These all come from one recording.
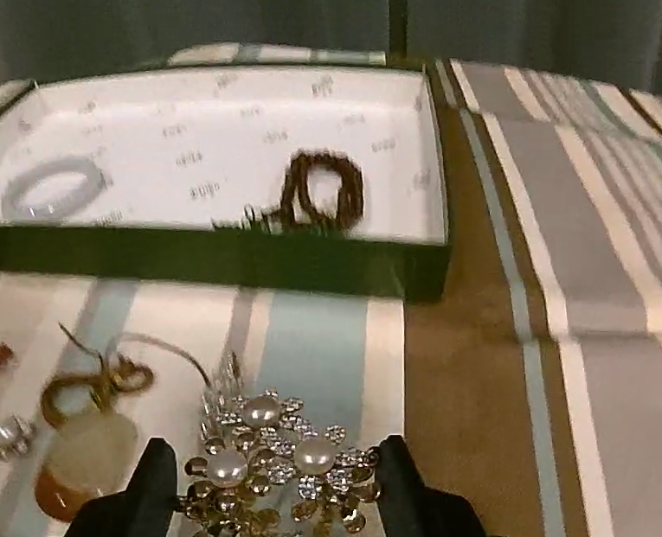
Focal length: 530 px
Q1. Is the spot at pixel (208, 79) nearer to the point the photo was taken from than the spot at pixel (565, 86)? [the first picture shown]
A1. Yep.

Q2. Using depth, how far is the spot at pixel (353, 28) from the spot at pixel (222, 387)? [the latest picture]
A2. 639 millimetres.

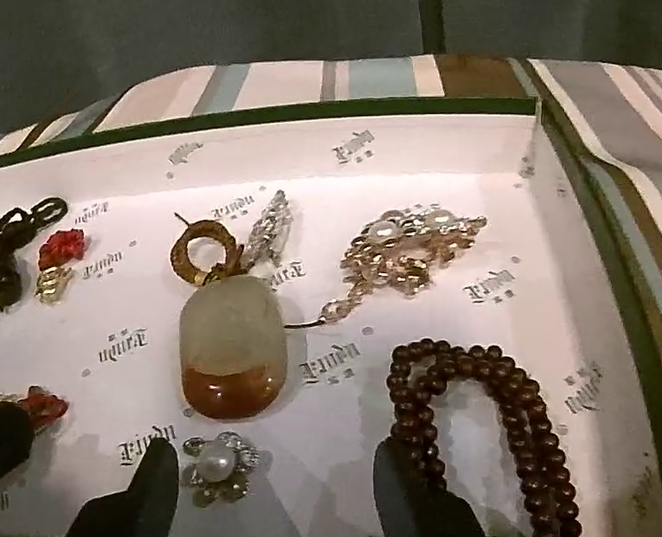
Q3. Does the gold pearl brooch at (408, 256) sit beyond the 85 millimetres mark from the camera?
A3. Yep.

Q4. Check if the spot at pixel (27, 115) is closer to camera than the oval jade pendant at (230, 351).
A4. Nope.

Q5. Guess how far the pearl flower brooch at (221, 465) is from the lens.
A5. 133 millimetres.

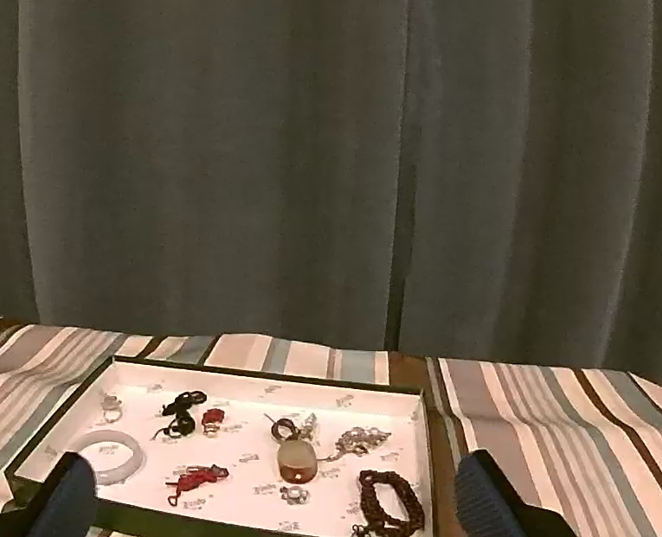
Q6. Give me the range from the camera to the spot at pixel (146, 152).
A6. 817 millimetres.

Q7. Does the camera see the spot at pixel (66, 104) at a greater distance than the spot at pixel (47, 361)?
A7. Yep.

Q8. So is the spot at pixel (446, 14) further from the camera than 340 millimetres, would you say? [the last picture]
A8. Yep.

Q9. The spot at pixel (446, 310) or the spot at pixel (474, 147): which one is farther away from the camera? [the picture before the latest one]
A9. The spot at pixel (474, 147).

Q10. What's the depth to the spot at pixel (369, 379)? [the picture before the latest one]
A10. 152 millimetres.

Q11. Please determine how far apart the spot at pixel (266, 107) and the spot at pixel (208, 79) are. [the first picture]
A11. 53 millimetres.

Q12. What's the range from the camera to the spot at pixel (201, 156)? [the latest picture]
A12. 818 millimetres.

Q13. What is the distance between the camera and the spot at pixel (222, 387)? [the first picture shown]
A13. 201 millimetres.

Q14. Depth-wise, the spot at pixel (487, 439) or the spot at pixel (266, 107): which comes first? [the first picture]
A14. The spot at pixel (487, 439).

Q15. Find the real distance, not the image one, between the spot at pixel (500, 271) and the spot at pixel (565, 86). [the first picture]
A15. 350 millimetres.

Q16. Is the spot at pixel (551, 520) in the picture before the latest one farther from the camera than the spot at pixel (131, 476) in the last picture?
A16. Nope.

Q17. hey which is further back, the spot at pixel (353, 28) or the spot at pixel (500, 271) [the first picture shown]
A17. The spot at pixel (353, 28).

